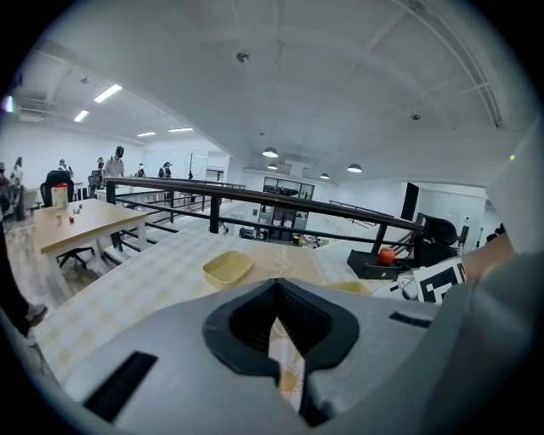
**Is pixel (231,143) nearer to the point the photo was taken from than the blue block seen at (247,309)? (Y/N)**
blue block not visible

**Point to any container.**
(227,268)

